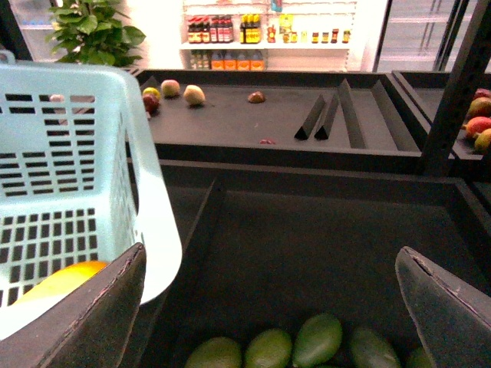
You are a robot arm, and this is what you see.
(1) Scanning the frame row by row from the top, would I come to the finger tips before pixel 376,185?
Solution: No.
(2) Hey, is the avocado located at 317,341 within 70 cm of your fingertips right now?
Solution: Yes.
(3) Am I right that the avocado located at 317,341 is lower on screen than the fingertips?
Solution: Yes.
